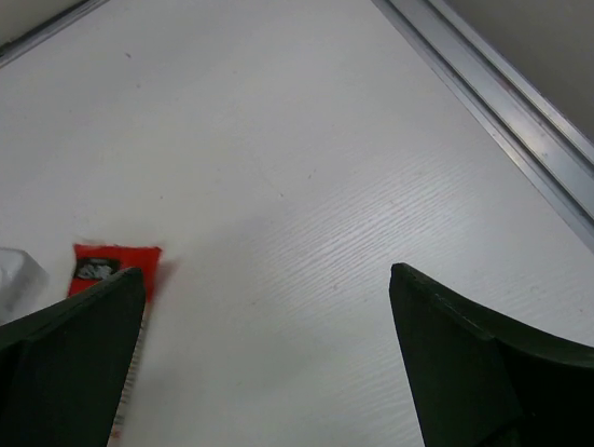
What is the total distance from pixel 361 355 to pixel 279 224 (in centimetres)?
12.9

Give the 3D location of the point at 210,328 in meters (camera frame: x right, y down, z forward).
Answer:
(-0.072, 0.088, 0.356)

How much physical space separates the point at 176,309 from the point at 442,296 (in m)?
0.30

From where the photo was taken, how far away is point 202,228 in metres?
0.39

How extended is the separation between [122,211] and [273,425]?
0.25m

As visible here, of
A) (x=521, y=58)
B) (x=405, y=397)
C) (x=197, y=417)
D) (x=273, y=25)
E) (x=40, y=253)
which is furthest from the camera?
(x=273, y=25)

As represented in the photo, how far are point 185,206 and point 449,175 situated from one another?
0.780ft

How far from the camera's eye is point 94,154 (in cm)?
45.9

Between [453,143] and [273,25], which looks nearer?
[453,143]

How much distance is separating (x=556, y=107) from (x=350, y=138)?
186mm

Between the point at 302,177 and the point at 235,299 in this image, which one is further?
the point at 302,177

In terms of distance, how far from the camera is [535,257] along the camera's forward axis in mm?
316

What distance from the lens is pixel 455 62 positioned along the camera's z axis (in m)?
0.40

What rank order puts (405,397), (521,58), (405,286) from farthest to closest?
(521,58), (405,397), (405,286)

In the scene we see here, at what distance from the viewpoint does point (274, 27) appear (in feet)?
1.51

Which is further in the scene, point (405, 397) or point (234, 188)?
point (234, 188)

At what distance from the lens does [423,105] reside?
0.38 meters

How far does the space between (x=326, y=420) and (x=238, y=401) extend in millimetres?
69

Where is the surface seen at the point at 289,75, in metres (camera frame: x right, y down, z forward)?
(-0.008, -0.150, 0.430)

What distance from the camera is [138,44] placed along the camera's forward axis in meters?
0.50

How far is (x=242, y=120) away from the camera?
0.42 m

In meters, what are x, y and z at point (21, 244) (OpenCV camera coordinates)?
(-0.294, 0.022, 0.439)

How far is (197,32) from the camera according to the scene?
1.593 ft
